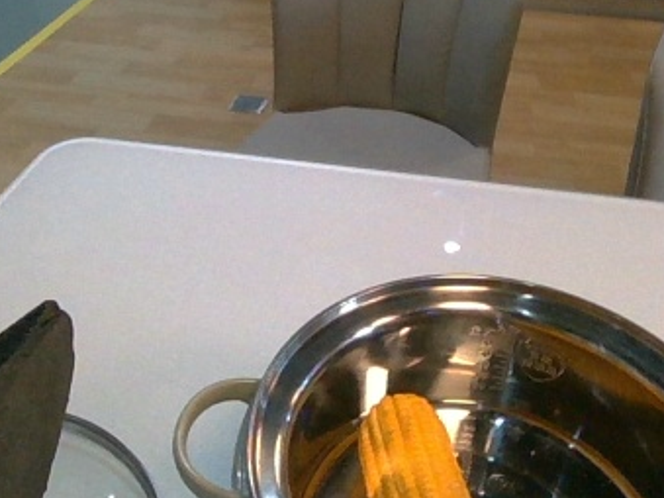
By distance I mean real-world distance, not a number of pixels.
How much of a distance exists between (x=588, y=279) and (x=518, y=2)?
75.9 centimetres

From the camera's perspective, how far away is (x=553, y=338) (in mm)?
440

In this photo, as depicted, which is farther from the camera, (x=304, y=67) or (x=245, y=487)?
(x=304, y=67)

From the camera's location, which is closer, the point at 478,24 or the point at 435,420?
the point at 435,420

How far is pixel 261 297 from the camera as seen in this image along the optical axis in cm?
66.6

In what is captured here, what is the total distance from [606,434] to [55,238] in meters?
0.504

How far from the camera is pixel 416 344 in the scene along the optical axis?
1.464ft

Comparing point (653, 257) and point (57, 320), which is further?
point (653, 257)

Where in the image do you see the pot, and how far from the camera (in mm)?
(281, 420), 379 mm

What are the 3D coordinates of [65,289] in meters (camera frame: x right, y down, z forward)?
(-0.226, 0.033, 0.665)

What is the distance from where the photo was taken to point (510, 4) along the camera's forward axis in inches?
51.51

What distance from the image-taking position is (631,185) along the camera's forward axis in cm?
116.7

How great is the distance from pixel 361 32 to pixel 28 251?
0.978 meters

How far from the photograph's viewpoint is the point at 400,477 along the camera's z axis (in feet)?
1.242

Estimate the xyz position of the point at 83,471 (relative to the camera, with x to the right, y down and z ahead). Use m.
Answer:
(-0.158, 0.141, 0.510)

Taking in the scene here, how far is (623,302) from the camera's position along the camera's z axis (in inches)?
26.72

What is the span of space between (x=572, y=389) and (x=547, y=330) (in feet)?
0.116

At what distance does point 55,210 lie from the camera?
2.466ft
